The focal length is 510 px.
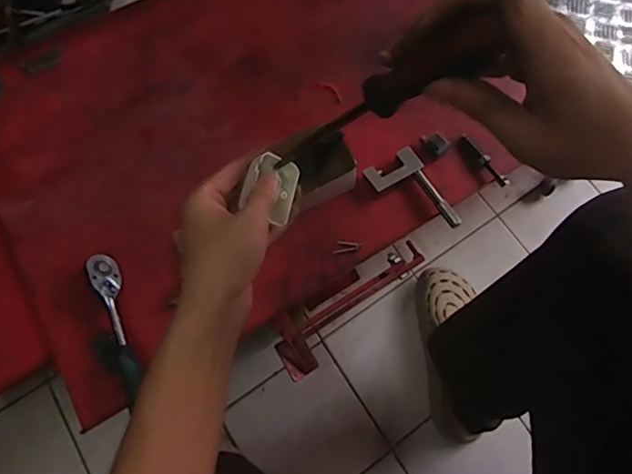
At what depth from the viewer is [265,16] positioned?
841 mm

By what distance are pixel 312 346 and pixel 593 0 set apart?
79.4 centimetres

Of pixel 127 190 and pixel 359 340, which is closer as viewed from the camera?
pixel 127 190

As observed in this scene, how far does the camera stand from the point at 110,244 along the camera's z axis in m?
0.738

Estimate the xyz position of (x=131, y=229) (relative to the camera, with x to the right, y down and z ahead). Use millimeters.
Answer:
(-261, -14, 748)

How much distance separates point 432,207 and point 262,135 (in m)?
0.285

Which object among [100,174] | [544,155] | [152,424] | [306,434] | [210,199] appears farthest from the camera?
[306,434]

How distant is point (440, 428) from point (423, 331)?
0.148m

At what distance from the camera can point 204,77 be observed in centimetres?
81.9

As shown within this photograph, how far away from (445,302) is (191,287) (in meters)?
0.583

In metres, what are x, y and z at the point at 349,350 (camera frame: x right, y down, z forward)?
(0.057, 0.184, 0.873)

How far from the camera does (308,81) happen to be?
0.817 metres

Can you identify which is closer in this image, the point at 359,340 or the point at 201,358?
the point at 201,358

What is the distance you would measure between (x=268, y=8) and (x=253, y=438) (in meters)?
0.695

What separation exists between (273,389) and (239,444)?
0.298 ft

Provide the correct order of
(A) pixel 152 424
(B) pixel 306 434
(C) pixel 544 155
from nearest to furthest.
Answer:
(C) pixel 544 155, (A) pixel 152 424, (B) pixel 306 434

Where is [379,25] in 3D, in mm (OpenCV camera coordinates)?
(111, -371, 853)

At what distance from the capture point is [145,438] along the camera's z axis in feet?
1.008

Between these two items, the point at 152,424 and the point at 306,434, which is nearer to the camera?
the point at 152,424

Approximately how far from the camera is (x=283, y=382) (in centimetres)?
85.4

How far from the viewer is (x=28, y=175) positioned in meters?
0.778

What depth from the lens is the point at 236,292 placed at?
0.358 m

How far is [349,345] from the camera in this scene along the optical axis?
875 millimetres
